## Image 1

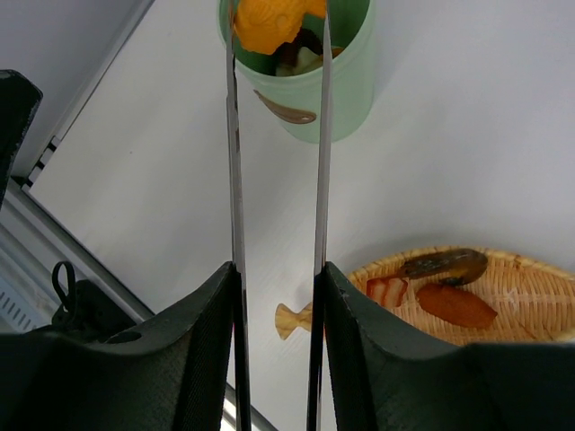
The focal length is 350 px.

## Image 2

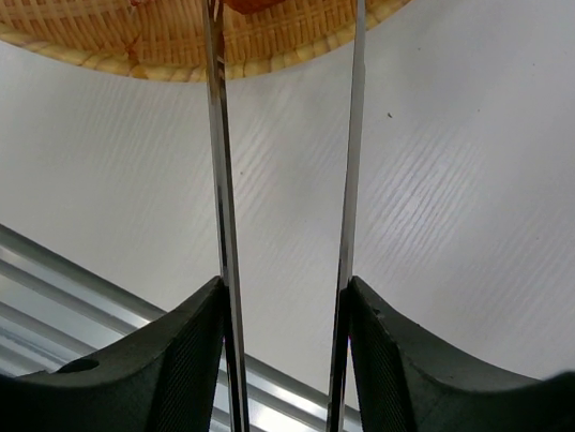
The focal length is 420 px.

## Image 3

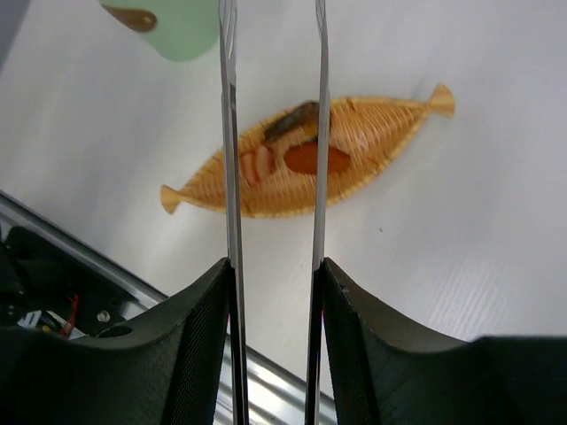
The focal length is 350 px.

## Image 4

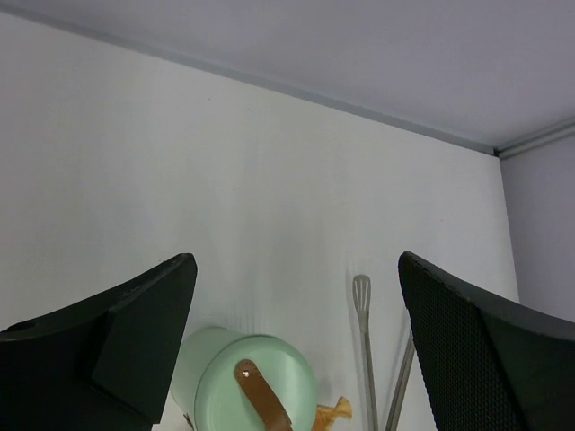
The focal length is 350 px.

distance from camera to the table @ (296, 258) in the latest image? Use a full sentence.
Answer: From where the picture was taken, the table @ (296, 258) in the latest image is about 52.1 cm away.
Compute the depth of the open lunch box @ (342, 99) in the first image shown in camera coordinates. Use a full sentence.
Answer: The open lunch box @ (342, 99) in the first image shown sits 27.1 cm from the camera.
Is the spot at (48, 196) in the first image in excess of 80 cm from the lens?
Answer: No.
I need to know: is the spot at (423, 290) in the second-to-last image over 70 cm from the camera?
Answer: No.
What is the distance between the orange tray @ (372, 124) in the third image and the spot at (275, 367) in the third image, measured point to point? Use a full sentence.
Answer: Measured in 3D, the distance from the orange tray @ (372, 124) in the third image to the spot at (275, 367) in the third image is 27.1 cm.
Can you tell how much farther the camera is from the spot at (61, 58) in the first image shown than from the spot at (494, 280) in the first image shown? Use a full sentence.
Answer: Compared with the spot at (494, 280) in the first image shown, the spot at (61, 58) in the first image shown is farther from the lens by 13.0 cm.
